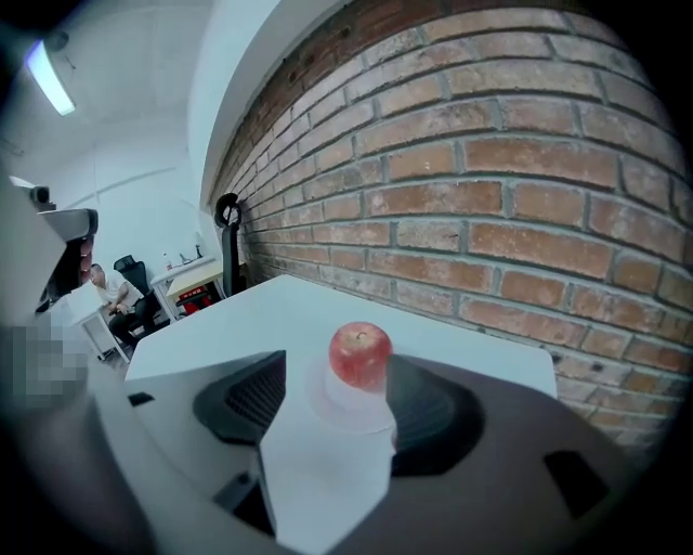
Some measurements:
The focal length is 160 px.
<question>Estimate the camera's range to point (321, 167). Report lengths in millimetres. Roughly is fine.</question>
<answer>341</answer>
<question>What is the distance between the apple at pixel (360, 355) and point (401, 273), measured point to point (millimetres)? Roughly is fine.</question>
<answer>196</answer>
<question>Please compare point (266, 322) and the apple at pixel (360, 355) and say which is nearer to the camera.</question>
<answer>apple at pixel (360, 355)</answer>
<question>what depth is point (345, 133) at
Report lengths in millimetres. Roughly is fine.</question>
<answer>265</answer>
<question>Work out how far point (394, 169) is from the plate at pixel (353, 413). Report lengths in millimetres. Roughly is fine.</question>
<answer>361</answer>
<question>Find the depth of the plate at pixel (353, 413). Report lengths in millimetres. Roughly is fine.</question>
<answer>162</answer>
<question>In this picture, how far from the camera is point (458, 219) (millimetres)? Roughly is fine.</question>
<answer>204</answer>
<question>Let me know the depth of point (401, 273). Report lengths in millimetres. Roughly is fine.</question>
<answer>309</answer>
